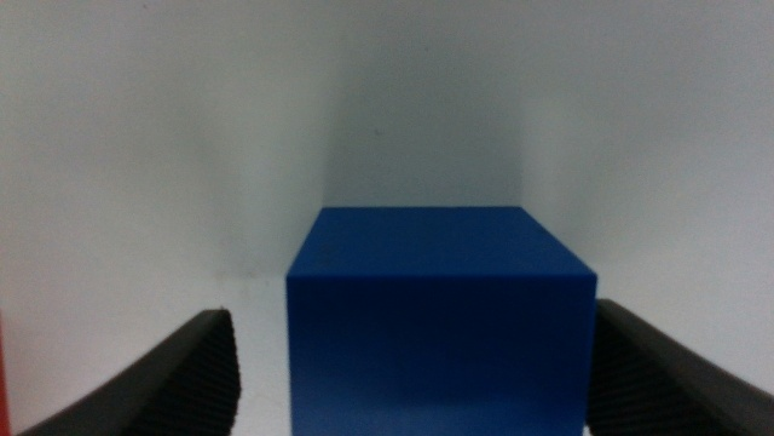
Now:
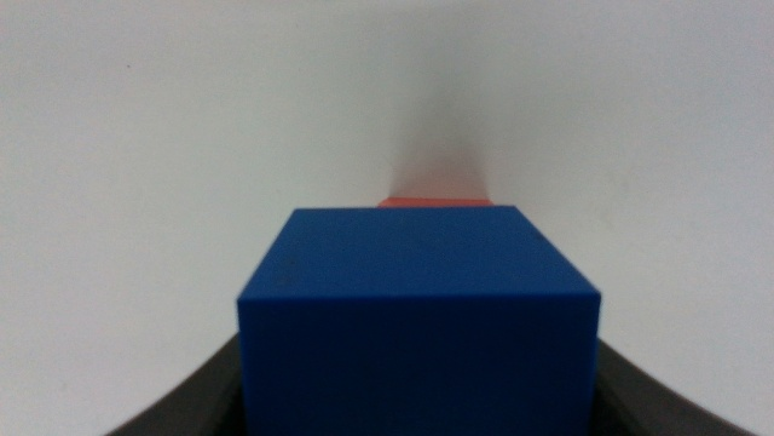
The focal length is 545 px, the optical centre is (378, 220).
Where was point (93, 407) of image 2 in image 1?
out of view
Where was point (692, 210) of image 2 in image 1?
hidden
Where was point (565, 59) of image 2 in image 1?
[123, 20]
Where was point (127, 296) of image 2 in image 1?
out of view
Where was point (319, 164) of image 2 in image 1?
out of view
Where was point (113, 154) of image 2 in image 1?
out of view
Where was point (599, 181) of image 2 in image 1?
[196, 261]
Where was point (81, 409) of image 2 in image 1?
out of view
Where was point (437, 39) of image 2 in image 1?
out of view
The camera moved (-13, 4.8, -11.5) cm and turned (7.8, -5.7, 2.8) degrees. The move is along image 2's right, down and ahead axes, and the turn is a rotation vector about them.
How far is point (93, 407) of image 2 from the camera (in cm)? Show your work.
Match in image 1: out of view, so can't triangulate
Depth ≈ 26.6 cm
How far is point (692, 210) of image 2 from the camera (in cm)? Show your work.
Match in image 1: hidden, so can't triangulate
Depth ≈ 24.7 cm
